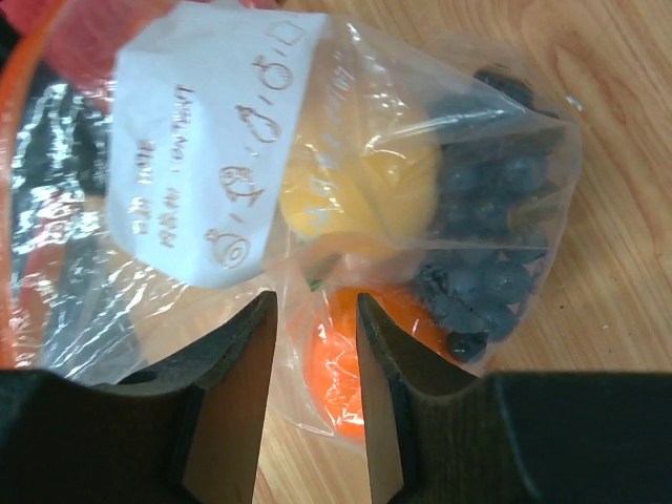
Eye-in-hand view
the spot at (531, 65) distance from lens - 19.8 centimeters
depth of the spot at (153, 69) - 11.5 centimeters
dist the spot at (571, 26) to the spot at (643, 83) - 4.1 centimeters
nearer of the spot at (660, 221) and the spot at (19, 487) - the spot at (19, 487)
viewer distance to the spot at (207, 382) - 7.1 centimeters
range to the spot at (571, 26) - 18.9 centimeters
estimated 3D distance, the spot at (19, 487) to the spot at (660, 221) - 23.2 centimeters
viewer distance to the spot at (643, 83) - 18.0 centimeters
